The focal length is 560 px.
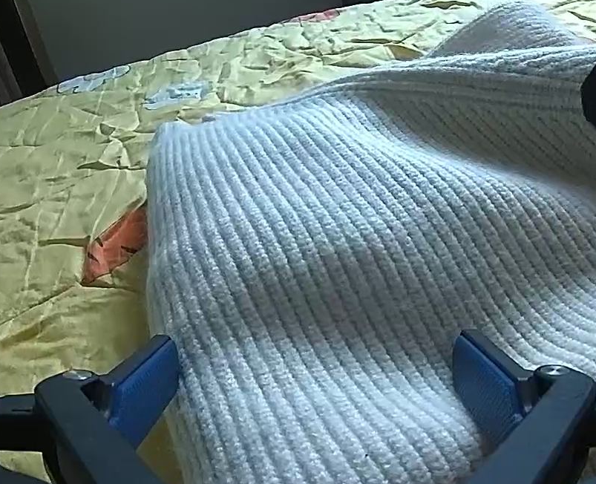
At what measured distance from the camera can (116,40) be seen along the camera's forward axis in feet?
4.561

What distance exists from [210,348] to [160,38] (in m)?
1.422

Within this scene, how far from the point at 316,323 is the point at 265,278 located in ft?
0.073

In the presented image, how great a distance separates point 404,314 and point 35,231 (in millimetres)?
309

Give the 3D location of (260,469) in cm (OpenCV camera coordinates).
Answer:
(-0.9, 5.5, 12.6)

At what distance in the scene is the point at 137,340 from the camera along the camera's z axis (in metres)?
0.261

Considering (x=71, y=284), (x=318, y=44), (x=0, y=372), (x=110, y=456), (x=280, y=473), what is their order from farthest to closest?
1. (x=318, y=44)
2. (x=71, y=284)
3. (x=0, y=372)
4. (x=280, y=473)
5. (x=110, y=456)

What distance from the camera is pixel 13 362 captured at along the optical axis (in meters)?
0.262

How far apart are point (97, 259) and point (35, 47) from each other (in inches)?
44.94

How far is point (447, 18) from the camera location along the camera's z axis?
1.828ft

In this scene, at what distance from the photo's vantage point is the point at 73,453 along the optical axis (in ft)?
0.242

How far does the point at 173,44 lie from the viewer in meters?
1.420

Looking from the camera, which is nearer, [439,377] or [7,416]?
[7,416]

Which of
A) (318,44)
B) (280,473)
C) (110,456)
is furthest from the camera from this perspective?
(318,44)

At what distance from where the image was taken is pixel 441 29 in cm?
53.1

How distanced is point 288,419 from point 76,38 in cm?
149.8

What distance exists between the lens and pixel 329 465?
0.123 meters

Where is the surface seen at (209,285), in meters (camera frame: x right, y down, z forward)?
(-0.028, 0.014, 0.174)

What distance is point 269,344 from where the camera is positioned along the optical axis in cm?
15.7

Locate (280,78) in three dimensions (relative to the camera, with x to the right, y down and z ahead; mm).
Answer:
(-17, -150, 497)

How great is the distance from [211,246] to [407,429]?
0.091 meters

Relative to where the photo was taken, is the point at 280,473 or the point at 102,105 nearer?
the point at 280,473

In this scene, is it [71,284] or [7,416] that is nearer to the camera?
[7,416]
